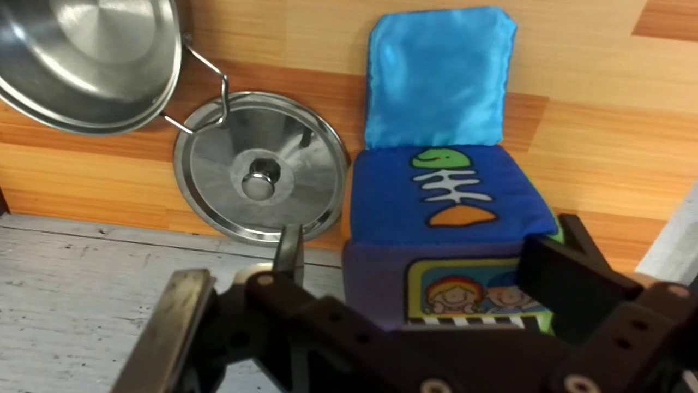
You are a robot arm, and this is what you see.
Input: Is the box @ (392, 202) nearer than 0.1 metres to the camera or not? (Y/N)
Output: N.
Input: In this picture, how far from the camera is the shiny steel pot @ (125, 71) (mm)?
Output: 203 millimetres.
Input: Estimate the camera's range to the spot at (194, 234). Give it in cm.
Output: 26.5 centimetres.
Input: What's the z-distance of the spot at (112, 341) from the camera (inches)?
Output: 8.0 inches.
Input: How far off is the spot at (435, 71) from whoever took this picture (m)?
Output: 0.184 metres.
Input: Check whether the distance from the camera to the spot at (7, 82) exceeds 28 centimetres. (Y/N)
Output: N.
